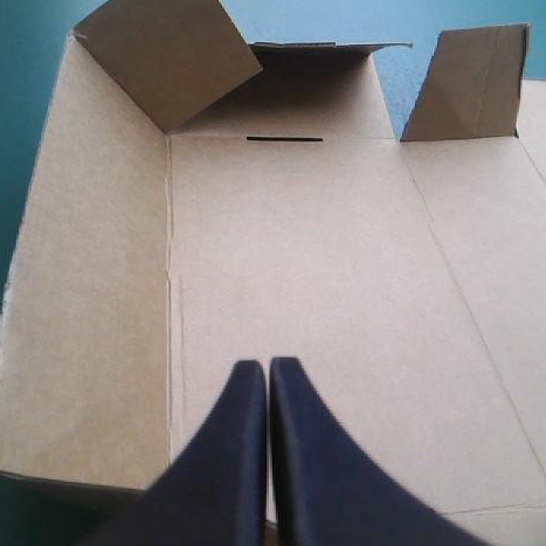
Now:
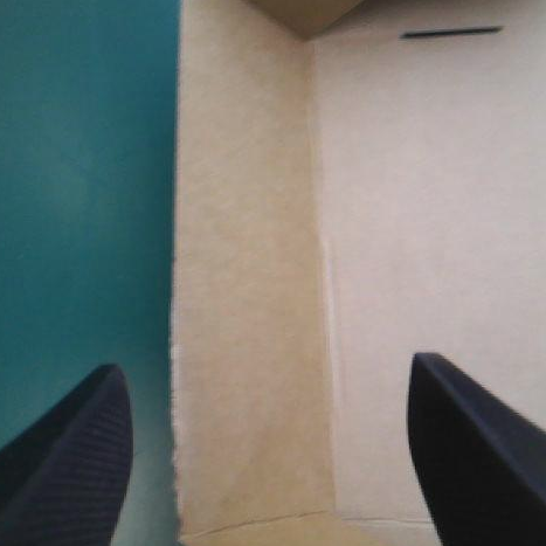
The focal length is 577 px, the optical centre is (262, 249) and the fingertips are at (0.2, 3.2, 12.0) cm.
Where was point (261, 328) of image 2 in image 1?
[103, 315]
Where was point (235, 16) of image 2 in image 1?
[106, 88]
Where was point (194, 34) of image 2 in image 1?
[69, 81]
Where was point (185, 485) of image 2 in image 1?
out of view
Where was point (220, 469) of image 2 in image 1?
[41, 420]
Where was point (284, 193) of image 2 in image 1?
[137, 224]
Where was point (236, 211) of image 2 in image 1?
[90, 214]
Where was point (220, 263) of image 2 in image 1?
[68, 246]
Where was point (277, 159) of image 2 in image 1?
[134, 197]
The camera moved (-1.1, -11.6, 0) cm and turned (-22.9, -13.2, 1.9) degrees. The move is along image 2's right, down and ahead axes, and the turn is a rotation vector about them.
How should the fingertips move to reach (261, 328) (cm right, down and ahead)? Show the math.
Same point in image 1: (103, 315)
Lens distortion: small
With the camera's turn undone = (103, 315) rotated by (22.9, 13.2, -1.9) degrees = (237, 83)
Disparity in y = 83 - 328 = -245 px
Pixels from centre = 83 - 249 = -166 px
Depth = (focal length * move down - pixels from centre * move ahead) / disparity = (577 * (-11.6) - (-166) * 0) / (-245) = (-6693.2 - 0) / (-245) = -6693.2 / (-245) = 27.3 cm
Right of the camera = (x - centre x) * depth / focal length = (261 - 262) * 27.3 / 577 = 0.0 cm
Down from the camera = (y - centre y) * depth / focal length = (328 - 249) * 27.3 / 577 = 3.7 cm
Offset = (right, down, depth) - fingertips = (0.0, 3.7, 27.3) - (0.2, 3.2, 12.0) = (-0.2, 0.5, 15.3) cm
Is that point where the fingertips would close? no
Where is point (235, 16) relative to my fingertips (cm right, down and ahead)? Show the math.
Same point in image 1: (106, 88)
Lens distortion: small
With the camera's turn undone = (106, 88) rotated by (22.9, 13.2, -1.9) degrees = (215, -192)
Disparity in y = -192 - 16 = -208 px
Pixels from centre = -192 - 249 = -441 px
Depth = (focal length * move down - pixels from centre * move ahead) / disparity = (577 * (-11.6) - (-441) * 0) / (-208) = (-6693.2 - 0) / (-208) = -6693.2 / (-208) = 32.2 cm
Right of the camera = (x - centre x) * depth / focal length = (235 - 262) * 32.2 / 577 = -1.5 cm
Down from the camera = (y - centre y) * depth / focal length = (16 - 249) * 32.2 / 577 = -13.0 cm
Offset = (right, down, depth) - fingertips = (-1.5, -13.0, 32.2) - (0.2, 3.2, 12.0) = (-1.7, -16.2, 20.2) cm
Is that point where the fingertips would close? no
